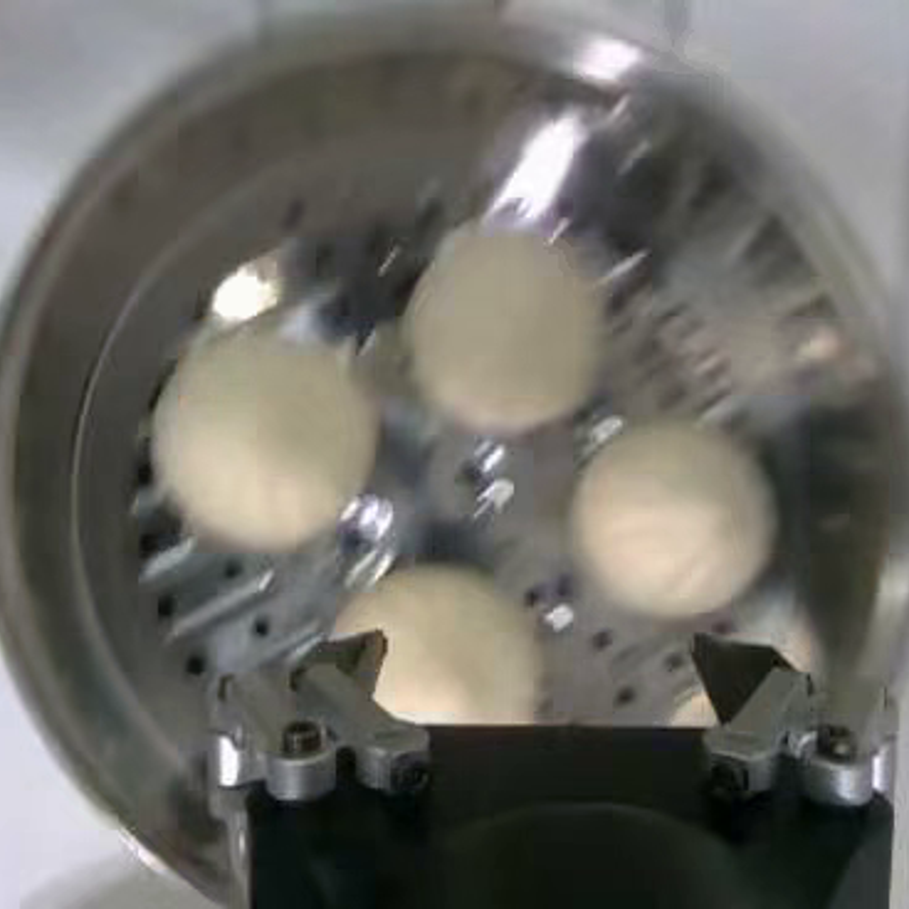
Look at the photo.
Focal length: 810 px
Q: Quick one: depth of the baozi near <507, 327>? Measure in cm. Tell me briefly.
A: From the lens, the baozi near <507, 327> is about 29.4 cm away.
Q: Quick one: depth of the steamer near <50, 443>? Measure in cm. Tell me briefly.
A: From the lens, the steamer near <50, 443> is about 24.9 cm away.
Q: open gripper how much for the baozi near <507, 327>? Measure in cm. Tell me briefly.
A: The span of the baozi near <507, 327> from edge to edge is 7.5 cm.
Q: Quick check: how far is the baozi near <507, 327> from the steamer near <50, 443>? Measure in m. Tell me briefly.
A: Taking depth into account, the baozi near <507, 327> and the steamer near <50, 443> are 0.155 m apart.
